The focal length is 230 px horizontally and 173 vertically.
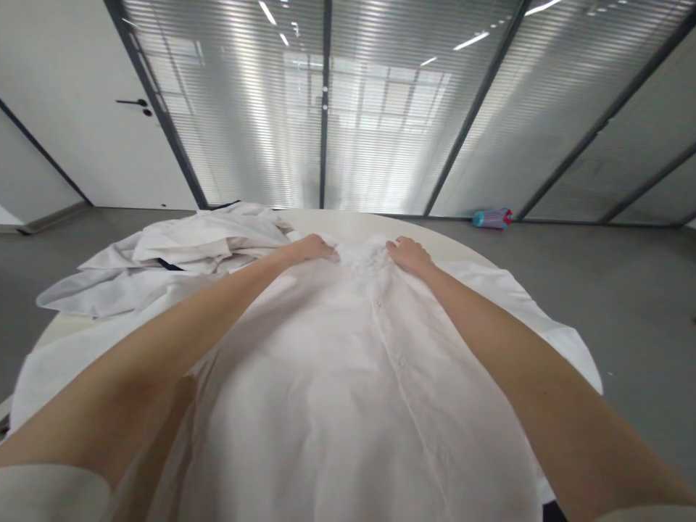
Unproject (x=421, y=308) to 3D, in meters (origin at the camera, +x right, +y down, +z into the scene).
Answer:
(0.122, 0.105, 0.382)

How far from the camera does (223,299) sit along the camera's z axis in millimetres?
255

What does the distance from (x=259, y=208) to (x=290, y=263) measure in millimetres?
310

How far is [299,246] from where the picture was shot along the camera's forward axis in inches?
13.73

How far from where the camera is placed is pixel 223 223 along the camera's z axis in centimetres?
43.1

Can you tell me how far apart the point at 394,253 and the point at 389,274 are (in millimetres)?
60

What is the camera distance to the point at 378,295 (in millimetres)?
401

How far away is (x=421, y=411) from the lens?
25.6cm

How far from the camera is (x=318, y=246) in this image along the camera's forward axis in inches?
15.50

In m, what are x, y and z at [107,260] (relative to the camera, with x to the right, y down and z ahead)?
(-0.453, 0.000, 0.432)

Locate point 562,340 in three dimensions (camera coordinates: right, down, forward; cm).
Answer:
(32.6, 15.9, 34.9)

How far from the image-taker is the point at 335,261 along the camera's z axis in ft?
1.405

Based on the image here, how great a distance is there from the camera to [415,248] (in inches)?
16.97

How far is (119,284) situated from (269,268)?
31.7 centimetres

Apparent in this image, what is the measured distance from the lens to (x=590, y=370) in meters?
0.339

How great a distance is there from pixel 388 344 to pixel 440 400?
97 mm
